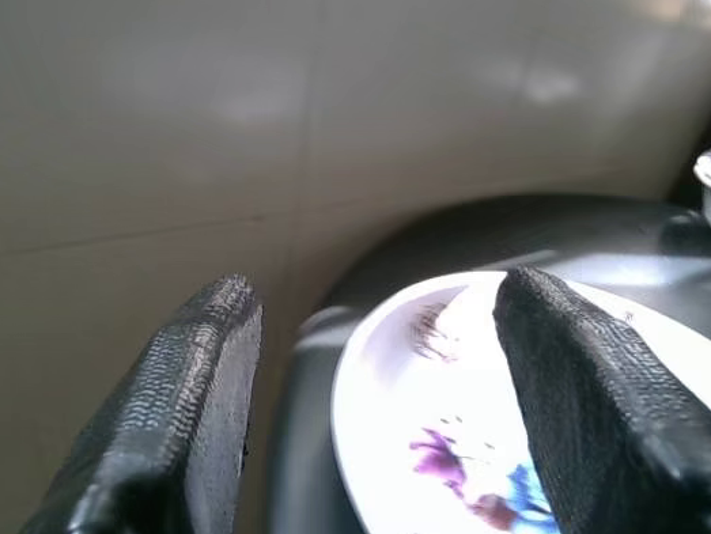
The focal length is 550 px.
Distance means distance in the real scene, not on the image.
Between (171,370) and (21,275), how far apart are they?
281mm

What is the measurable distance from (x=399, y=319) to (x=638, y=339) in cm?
20.0

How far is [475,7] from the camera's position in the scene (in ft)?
1.188

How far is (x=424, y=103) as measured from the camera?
384 millimetres

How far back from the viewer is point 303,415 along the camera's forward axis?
0.248m

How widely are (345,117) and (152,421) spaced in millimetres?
316

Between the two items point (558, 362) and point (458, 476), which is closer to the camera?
point (558, 362)

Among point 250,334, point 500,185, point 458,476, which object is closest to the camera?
point 250,334

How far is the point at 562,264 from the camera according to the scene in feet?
1.310

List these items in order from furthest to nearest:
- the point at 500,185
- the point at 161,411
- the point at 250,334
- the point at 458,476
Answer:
the point at 500,185 → the point at 458,476 → the point at 250,334 → the point at 161,411

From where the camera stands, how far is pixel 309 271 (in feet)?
1.360

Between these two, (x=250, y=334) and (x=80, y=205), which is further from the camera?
(x=80, y=205)

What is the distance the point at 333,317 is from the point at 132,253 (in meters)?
0.129

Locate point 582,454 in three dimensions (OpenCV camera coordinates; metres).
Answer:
(0.029, 0.024, 0.072)

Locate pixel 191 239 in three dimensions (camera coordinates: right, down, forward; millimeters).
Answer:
(-105, -17, 345)

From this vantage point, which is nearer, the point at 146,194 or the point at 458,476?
the point at 458,476

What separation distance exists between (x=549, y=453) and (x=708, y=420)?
0.024 metres

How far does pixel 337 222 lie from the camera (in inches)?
15.83

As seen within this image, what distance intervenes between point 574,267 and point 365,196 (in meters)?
0.159

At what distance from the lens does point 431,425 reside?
9.77 inches

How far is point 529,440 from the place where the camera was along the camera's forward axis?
0.298 feet

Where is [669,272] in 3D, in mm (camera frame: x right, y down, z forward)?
(233, 4, 418)

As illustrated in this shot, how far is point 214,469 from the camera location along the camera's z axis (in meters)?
0.068
